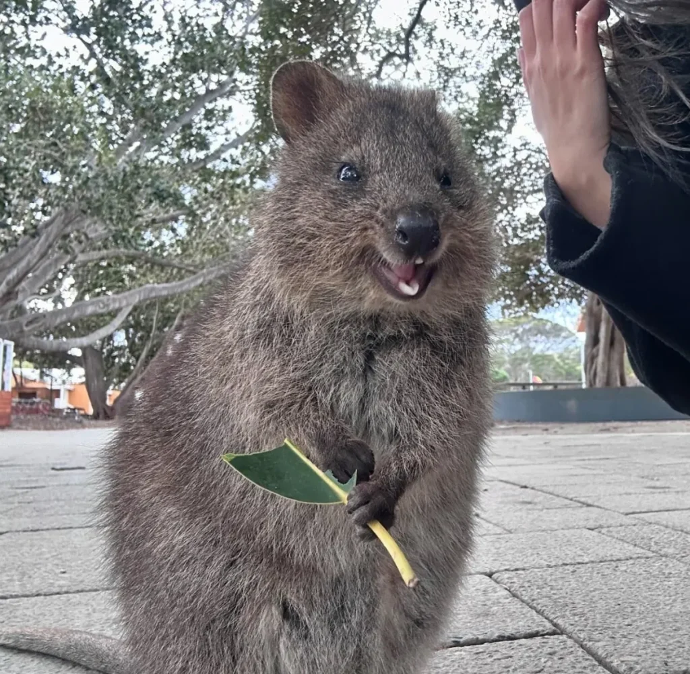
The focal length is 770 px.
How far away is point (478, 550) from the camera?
3.25m

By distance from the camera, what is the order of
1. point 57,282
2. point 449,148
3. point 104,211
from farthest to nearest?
1. point 57,282
2. point 104,211
3. point 449,148

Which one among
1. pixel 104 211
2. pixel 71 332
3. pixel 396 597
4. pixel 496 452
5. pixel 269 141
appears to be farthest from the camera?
pixel 71 332

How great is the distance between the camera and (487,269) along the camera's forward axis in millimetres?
2021

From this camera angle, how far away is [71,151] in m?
9.77

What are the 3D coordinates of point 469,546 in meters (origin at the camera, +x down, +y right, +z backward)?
(0.56, 0.33, -2.06)

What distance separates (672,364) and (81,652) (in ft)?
5.99

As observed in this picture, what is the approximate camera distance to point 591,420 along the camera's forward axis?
15.6m

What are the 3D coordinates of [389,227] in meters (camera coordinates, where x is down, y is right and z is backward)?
(-0.25, 0.10, -1.77)

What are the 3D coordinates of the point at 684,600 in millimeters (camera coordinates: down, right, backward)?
(836, 1078, -2438)

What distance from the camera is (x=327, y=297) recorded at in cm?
192

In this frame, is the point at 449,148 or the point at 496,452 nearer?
the point at 449,148

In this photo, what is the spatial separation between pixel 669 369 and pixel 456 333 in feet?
2.24

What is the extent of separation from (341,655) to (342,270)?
905 millimetres

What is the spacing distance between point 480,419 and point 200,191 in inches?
428

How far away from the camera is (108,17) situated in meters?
10.0

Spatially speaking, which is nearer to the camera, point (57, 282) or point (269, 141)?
point (269, 141)

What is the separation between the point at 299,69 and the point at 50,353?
1021 inches

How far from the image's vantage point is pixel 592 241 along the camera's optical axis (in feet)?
6.14

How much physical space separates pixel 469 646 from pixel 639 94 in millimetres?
1549

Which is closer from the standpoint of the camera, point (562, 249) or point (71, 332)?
point (562, 249)

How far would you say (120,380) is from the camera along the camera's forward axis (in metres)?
26.1

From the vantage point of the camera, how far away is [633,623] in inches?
88.3
